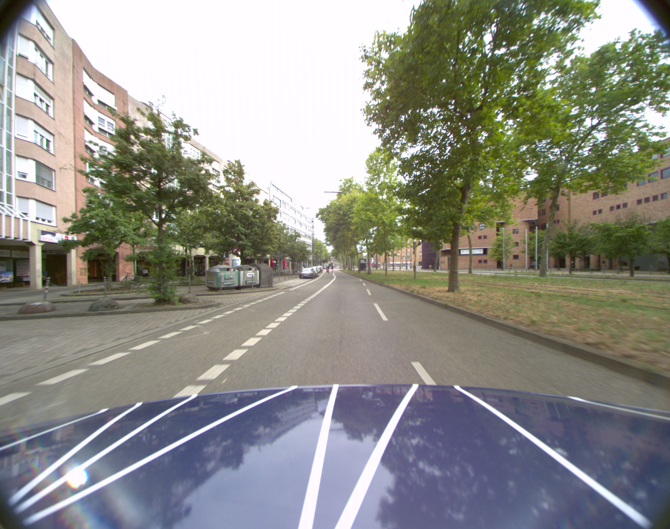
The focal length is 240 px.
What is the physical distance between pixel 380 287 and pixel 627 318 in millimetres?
12899

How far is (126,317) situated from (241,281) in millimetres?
7427

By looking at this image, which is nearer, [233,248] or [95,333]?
[95,333]

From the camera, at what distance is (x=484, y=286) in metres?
16.4

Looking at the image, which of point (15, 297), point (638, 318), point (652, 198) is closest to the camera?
point (638, 318)

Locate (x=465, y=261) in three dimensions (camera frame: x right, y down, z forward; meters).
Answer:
(36.09, -1.59, 65.92)

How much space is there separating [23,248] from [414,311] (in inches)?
1120

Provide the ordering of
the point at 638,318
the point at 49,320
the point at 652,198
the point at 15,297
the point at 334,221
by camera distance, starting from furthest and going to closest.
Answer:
the point at 652,198, the point at 334,221, the point at 15,297, the point at 49,320, the point at 638,318

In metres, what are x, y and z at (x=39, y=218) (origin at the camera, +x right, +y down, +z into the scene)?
(-20.64, -3.34, 16.34)

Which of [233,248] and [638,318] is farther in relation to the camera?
[233,248]

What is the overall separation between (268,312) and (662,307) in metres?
13.6

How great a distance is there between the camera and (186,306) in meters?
9.56

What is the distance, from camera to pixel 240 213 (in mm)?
18235

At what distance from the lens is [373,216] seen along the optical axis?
74.6ft

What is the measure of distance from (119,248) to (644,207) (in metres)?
70.6

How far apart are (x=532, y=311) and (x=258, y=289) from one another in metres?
15.1

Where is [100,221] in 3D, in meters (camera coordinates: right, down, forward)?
(-12.51, -2.42, 12.46)

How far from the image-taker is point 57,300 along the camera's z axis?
1236 centimetres

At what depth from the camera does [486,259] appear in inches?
2502

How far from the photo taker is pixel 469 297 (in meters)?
10.4

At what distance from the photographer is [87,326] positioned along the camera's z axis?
7100 millimetres

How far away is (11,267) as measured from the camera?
1703 centimetres

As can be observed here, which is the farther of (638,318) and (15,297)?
(15,297)
